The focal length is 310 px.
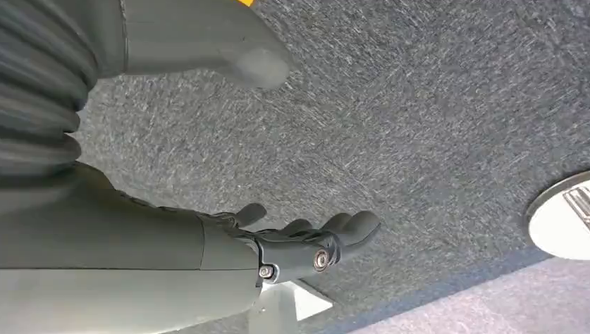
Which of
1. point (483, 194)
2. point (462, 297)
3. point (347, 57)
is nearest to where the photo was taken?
point (347, 57)

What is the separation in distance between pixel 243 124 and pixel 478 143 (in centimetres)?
60.0

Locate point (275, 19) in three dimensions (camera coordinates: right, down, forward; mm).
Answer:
(-40, -310, 640)

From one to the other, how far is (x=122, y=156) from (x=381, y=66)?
782 mm

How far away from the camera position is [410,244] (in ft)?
3.321

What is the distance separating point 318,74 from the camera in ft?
2.299

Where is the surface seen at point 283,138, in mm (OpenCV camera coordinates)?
(-30, -76, 818)

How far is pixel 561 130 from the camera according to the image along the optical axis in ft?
2.333

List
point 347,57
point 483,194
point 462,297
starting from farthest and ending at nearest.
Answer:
point 462,297, point 483,194, point 347,57

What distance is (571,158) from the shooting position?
75.2 cm

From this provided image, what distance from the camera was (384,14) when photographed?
61.0 centimetres

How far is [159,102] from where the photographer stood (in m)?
0.793

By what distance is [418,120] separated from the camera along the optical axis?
0.741 metres

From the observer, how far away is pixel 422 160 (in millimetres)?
808

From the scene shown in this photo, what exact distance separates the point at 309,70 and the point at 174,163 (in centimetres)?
49.7

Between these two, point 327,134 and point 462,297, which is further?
point 462,297

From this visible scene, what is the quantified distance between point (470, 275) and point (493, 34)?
83.6 centimetres

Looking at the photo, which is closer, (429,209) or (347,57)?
(347,57)

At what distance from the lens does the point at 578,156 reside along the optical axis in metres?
0.746

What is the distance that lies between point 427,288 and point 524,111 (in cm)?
74.9

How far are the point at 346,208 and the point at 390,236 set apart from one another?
19.2 centimetres

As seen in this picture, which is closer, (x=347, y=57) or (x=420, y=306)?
(x=347, y=57)

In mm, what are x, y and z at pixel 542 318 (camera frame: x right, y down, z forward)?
(952, 582, 1157)
